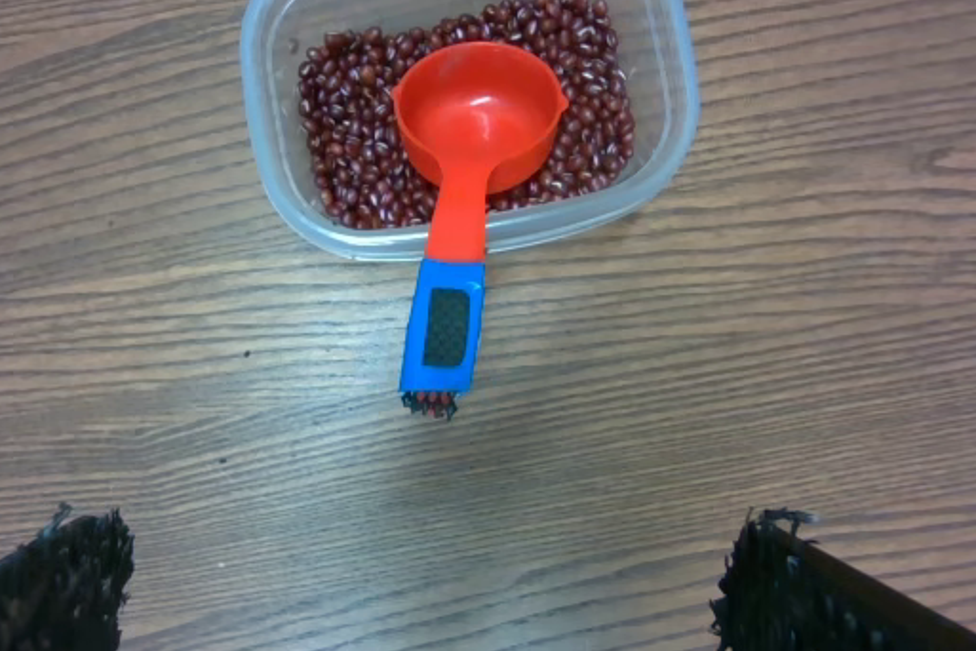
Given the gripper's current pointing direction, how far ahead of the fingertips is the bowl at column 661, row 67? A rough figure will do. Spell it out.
Eighteen centimetres.

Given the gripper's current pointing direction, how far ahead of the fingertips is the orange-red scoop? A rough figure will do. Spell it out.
Twenty-one centimetres.

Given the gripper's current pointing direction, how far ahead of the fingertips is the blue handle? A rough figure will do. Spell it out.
Twelve centimetres.

